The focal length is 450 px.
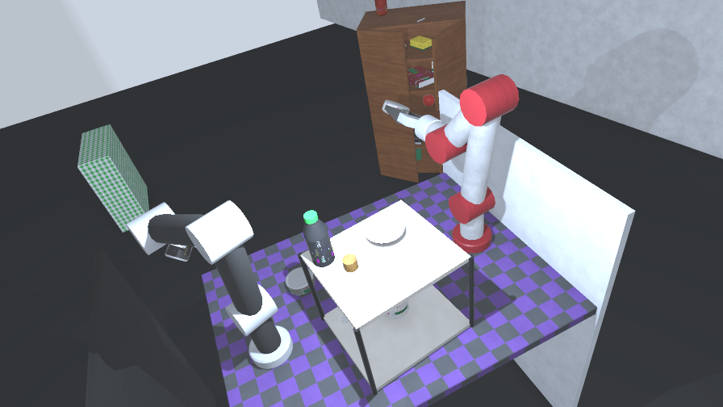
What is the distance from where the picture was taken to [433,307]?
1.20 metres

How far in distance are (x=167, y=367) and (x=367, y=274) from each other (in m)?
0.83

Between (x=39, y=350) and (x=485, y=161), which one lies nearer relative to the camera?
(x=485, y=161)

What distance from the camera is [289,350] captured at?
3.814 feet

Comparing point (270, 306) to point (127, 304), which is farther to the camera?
point (127, 304)

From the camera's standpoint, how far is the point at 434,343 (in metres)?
1.12

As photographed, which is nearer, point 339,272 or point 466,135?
point 339,272

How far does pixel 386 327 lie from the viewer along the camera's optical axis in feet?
3.86

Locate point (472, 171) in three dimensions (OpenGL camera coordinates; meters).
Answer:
(0.286, 0.082, -1.153)

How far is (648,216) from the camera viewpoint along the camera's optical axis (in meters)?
2.19

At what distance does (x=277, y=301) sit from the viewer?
52.02 inches

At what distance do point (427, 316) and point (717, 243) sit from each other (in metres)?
1.64

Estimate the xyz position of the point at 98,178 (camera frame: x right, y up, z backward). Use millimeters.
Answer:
(-1498, 140, -2552)

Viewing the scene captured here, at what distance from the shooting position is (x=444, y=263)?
98.7 centimetres

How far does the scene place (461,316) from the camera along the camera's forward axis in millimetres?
1165

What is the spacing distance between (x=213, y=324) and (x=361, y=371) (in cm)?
47.7

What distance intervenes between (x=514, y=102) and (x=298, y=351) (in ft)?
2.69
